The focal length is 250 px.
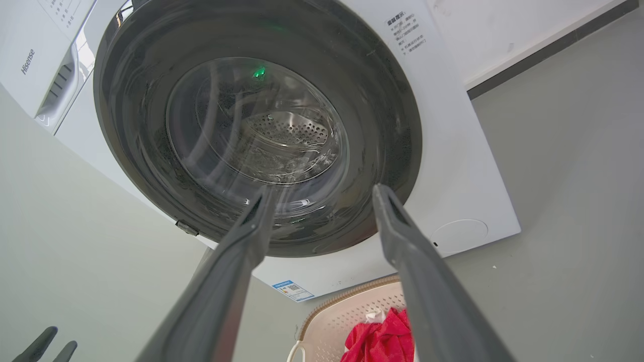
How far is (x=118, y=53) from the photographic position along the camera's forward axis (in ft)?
1.041

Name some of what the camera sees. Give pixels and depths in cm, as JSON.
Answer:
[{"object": "basket", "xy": [347, 313], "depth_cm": 56.6}]

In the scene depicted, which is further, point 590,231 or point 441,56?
point 590,231

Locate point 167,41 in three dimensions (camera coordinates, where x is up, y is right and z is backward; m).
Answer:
(0.172, -0.193, -0.308)

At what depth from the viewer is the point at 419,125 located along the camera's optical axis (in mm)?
323

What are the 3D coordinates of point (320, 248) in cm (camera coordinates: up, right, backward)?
(-14.8, 0.1, -52.4)

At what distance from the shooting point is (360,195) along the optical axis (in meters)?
0.436

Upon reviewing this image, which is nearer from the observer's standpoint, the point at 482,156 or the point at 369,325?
the point at 482,156

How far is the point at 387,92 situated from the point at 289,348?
0.754 m

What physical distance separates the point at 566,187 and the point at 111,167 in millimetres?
959

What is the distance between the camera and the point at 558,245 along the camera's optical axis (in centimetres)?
47.3

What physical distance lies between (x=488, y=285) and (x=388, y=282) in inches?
8.33

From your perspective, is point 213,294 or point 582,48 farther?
point 582,48

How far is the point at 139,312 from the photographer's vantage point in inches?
49.12

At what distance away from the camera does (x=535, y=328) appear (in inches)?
16.30

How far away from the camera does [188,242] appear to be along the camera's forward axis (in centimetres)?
140.2

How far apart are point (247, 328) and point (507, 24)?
4.462 feet

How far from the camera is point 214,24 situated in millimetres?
287
